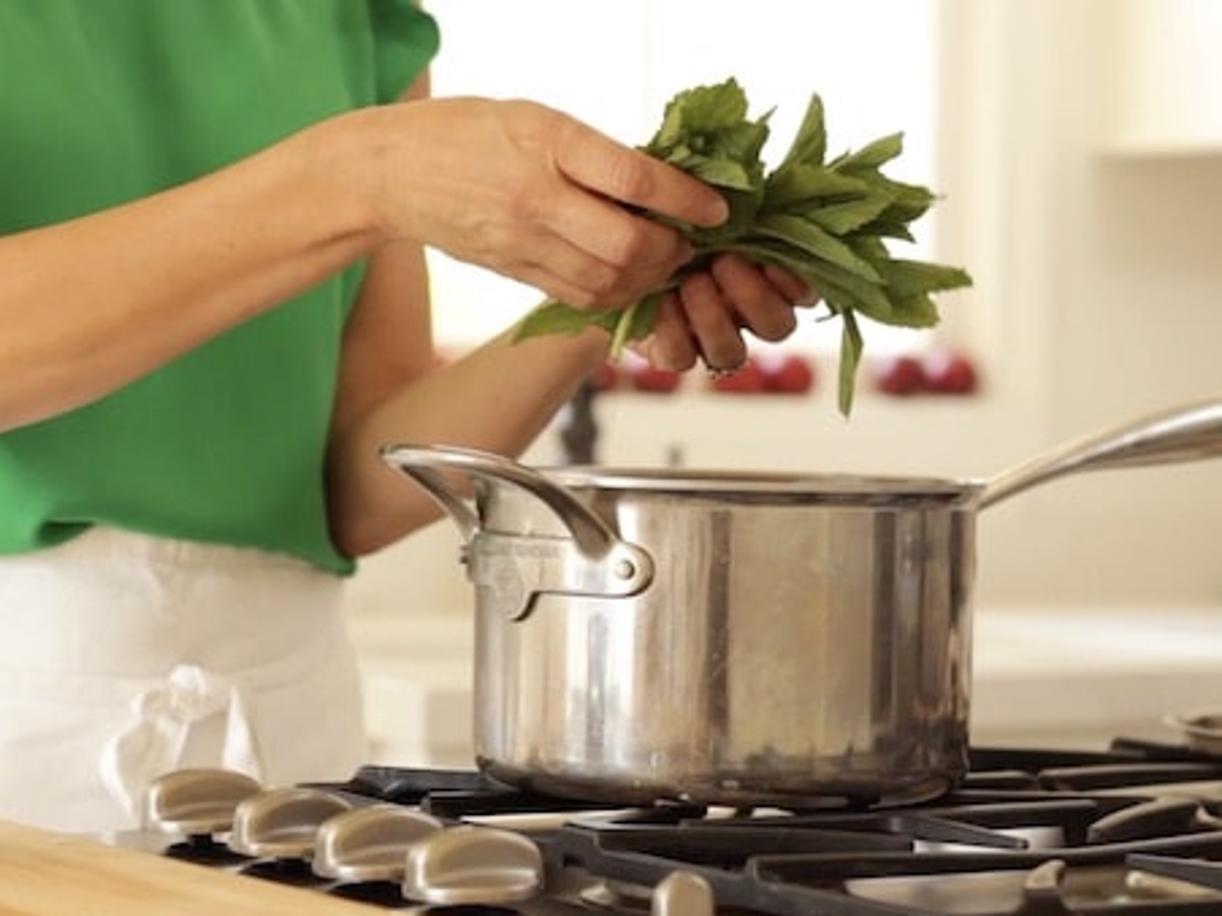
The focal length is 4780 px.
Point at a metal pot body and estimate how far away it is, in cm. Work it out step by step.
Position in the image: (719, 635)
Edges: (475, 613), (968, 657)
Apparent size = sqrt((968 - 475)^2 + (657 - 613)^2) = 495 px
Real size ≈ 20.1 cm
Depth = focal length * real size / apparent size = 4780 * 20.1 / 495 = 194.1 cm
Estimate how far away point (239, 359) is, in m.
2.40
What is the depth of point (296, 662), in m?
2.40
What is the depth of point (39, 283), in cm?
214.5
